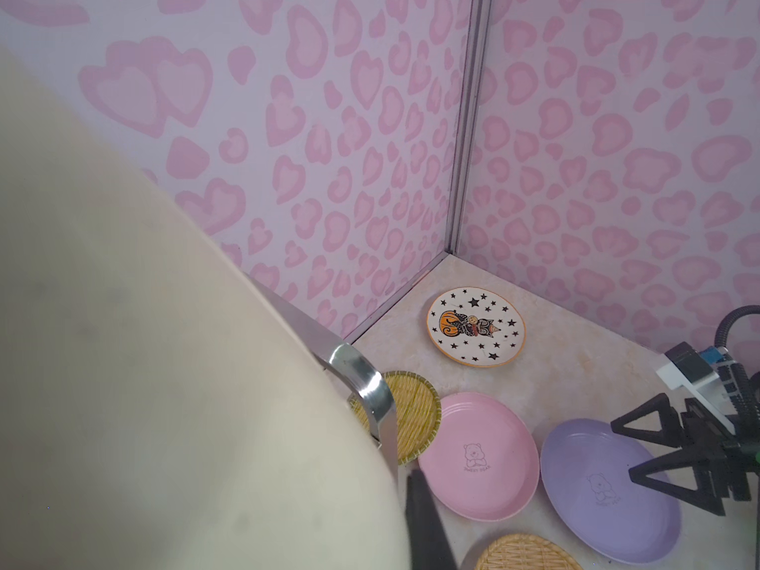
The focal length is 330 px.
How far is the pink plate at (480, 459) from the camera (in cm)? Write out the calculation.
True span ≈ 19.2 cm
Edges: (461, 515), (503, 405)
Span in pixels = √((503 − 461)² + (515 − 405)²) = 118 px
Depth = focal length × true span ÷ span in pixels = 330 × 19.2 ÷ 118 = 53.7 cm
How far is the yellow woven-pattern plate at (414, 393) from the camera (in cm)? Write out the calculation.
True span ≈ 14.5 cm
Edges: (408, 372), (422, 451)
Span in pixels = √((422 − 408)² + (451 − 372)²) = 80 px
Depth = focal length × true span ÷ span in pixels = 330 × 14.5 ÷ 80 = 59.8 cm
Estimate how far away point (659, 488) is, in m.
0.369
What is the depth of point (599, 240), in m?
0.746
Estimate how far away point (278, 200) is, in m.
0.495
